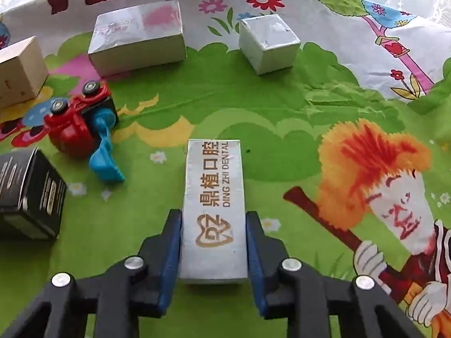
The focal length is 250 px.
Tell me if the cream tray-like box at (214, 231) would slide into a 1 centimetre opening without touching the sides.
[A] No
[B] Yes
A
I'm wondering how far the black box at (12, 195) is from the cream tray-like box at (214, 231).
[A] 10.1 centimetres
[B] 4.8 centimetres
A
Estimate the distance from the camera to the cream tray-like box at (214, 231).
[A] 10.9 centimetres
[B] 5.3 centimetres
A
